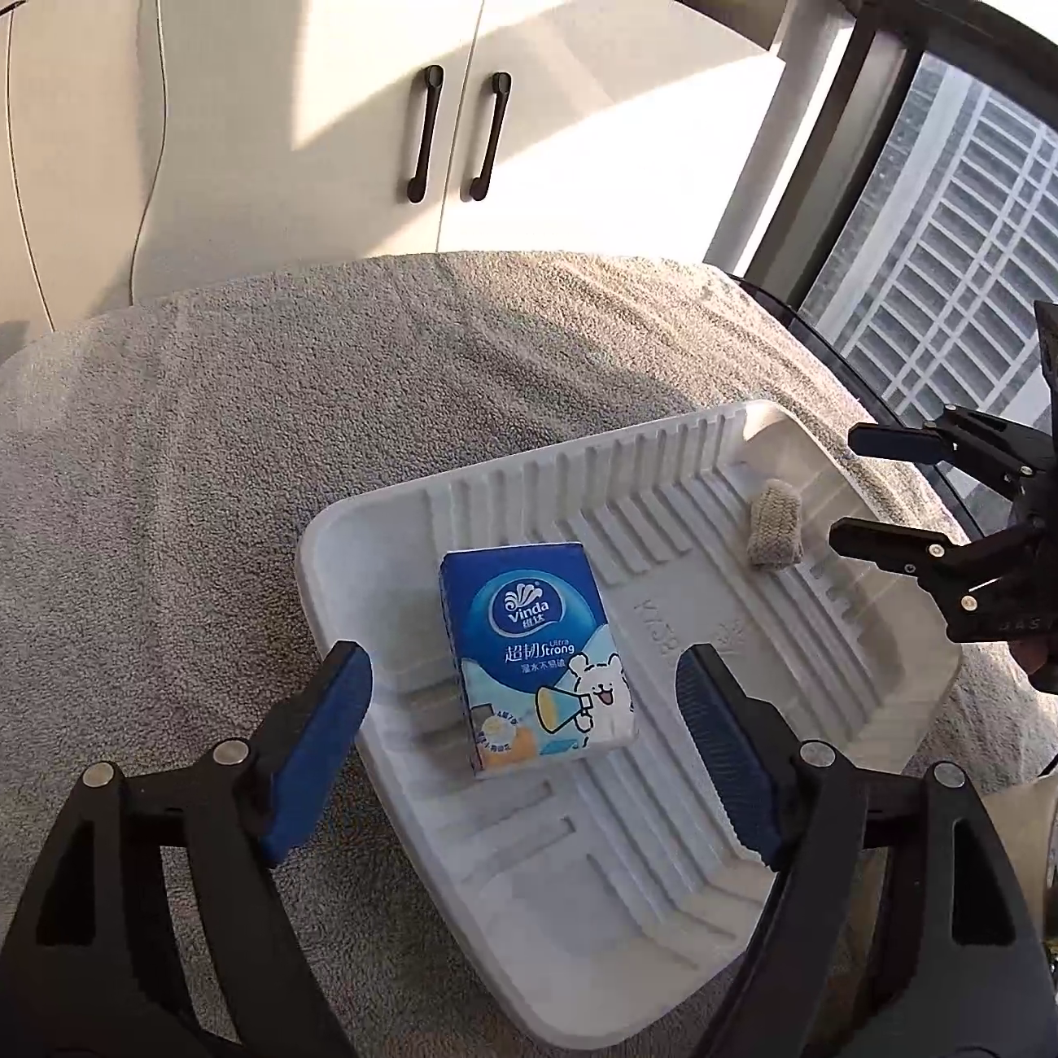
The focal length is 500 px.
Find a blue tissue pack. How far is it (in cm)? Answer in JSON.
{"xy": [537, 651], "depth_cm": 14.9}
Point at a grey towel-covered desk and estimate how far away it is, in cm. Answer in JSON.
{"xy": [199, 456], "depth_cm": 20.0}
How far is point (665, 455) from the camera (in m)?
0.236
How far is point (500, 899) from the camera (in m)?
0.125
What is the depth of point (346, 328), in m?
0.276
